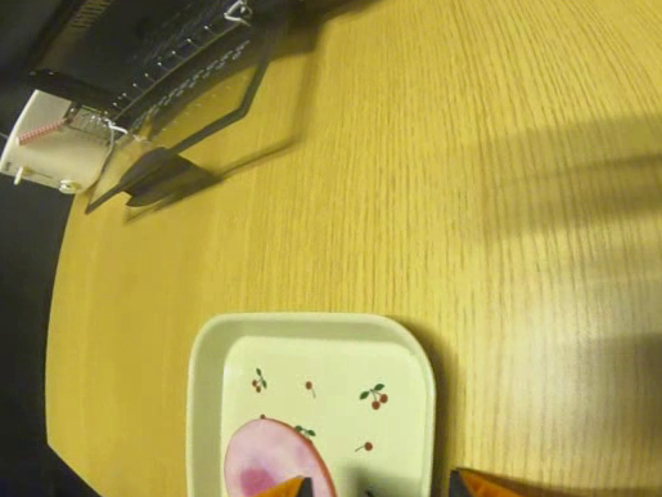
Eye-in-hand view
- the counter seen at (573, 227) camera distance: 0.13 metres.
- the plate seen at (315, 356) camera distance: 0.18 metres.
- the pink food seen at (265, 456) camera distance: 0.18 metres.
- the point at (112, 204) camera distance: 0.46 metres.
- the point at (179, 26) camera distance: 0.39 metres.
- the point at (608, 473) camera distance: 0.10 metres.
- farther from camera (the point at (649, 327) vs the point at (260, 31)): The point at (260, 31).
